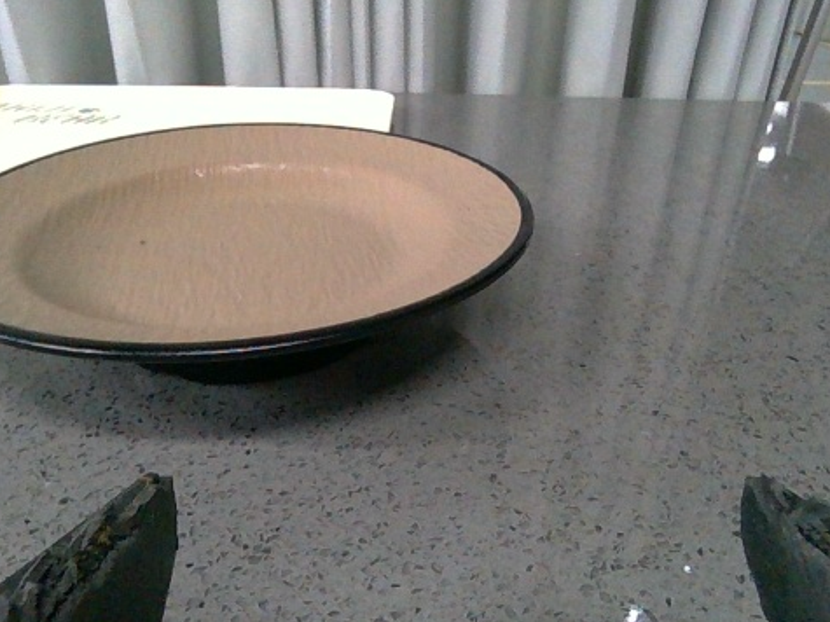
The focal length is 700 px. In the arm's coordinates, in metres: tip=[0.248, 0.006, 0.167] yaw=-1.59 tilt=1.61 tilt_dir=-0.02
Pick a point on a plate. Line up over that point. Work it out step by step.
Plate: pixel (221, 234)
Where the gripper would land: below the image
Gap right in the image ≈ -0.084 m
Gap up in the image ≈ 0.222 m
Image right, in the arm's axes = (cos(yaw), sin(yaw)) = (cos(-1.59), sin(-1.59)) = (-0.019, -1.000)
Image up, in the arm's axes = (-sin(yaw), cos(yaw)) = (1.000, -0.019)
Move = gap right × image right + gap up × image up = -0.084 × (-0.019, -1.000) + 0.222 × (1.000, -0.019) = (0.224, 0.080) m
Goal = tip + move = (0.248, 0.006) + (0.224, 0.080) = (0.472, 0.086) m
Length of the move = √(0.224² + 0.080²) = 0.238 m
Lined up before the move (within 0.02 m)? 0.238 ≥ 0.02, so no
